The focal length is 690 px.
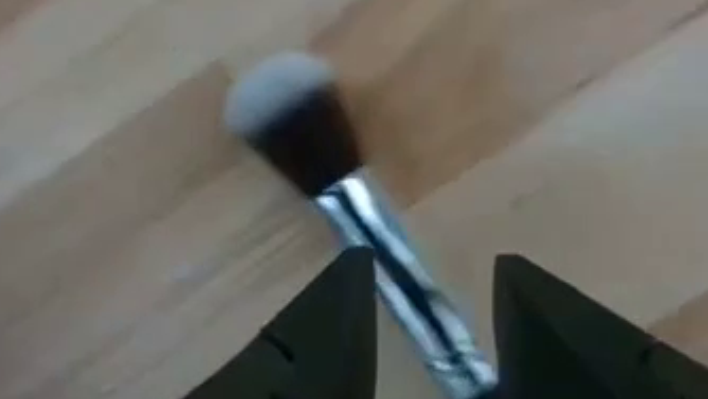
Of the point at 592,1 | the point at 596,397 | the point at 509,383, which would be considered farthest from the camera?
the point at 592,1

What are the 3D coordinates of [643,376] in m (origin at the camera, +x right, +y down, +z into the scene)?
(0.028, 0.017, 0.067)

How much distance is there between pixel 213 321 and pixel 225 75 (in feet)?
0.159

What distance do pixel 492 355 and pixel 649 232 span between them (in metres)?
0.038

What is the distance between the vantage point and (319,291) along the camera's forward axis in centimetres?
8.9

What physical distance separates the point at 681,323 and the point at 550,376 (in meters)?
0.063

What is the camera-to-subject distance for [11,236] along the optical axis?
13.9cm

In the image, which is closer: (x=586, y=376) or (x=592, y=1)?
(x=586, y=376)

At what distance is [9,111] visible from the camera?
0.441 feet

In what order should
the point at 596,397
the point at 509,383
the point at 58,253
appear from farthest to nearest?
the point at 58,253, the point at 509,383, the point at 596,397

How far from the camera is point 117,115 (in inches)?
5.21

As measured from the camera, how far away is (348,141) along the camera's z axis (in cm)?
12.5

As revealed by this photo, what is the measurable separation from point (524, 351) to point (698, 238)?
58 mm

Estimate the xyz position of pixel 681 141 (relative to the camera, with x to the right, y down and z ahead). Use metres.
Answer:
(0.060, -0.011, 0.122)

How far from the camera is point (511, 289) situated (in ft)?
0.301

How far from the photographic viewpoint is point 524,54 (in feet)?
0.400

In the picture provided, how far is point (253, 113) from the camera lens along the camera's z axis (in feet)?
0.413

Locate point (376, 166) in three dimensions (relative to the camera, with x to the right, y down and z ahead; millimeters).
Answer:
(4, -6, 129)

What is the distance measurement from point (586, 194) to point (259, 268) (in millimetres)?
64

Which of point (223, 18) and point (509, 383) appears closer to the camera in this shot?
point (509, 383)

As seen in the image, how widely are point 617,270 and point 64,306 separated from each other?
10.9cm

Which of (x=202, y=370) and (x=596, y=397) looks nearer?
(x=596, y=397)

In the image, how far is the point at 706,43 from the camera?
4.66 inches
